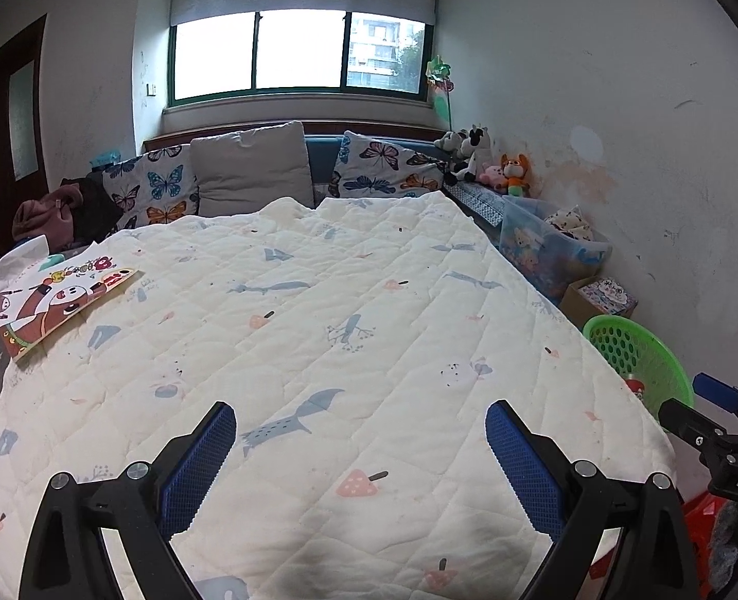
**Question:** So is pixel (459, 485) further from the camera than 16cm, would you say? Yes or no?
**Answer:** Yes.

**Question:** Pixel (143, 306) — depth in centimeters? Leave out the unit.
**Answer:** 34.1

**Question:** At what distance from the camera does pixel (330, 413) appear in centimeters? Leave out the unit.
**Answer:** 24.9

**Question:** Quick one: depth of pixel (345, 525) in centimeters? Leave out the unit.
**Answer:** 17.1

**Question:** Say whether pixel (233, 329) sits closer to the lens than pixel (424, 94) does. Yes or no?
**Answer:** Yes.

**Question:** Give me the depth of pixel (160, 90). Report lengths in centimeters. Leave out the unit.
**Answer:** 154.1

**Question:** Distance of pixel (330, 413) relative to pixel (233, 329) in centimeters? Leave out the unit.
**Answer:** 15.0

